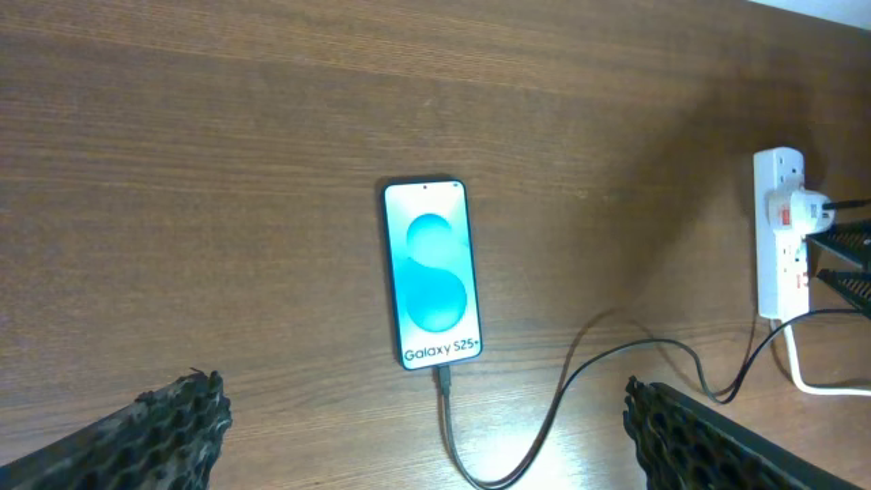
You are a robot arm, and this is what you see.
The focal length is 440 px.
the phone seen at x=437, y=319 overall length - 16 cm
